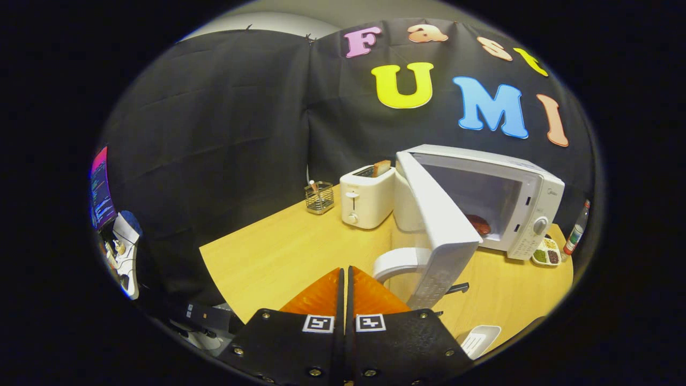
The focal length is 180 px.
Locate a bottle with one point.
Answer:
[576, 233]

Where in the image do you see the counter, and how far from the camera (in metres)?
(278, 257), 0.381 metres

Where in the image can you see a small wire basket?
[319, 197]

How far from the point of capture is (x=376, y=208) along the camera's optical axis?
1.540ft

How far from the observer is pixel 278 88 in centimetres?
73.2

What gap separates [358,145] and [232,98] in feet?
2.37

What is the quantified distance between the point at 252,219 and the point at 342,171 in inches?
23.41

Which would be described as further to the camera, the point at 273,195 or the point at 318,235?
the point at 273,195

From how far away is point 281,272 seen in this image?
0.33 meters

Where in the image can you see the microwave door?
[437, 227]

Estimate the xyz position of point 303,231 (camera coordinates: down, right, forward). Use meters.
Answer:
(0.109, -0.132, 0.503)

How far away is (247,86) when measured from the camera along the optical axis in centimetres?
59.5

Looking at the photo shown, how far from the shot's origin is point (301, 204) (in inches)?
28.62

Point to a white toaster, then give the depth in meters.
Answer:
[366, 203], 0.453 meters

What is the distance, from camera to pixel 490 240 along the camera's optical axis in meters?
0.29

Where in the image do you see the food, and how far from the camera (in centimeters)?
(478, 224), 34.9 centimeters

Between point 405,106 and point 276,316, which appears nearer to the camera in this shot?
point 276,316

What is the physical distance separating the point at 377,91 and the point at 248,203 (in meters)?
0.93

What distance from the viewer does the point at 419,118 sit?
64.9 cm

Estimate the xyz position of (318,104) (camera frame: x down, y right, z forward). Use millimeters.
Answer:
(-650, -175, 886)

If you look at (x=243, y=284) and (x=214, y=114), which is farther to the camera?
(x=214, y=114)

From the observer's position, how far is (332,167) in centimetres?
101.1

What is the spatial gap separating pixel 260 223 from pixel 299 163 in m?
0.57
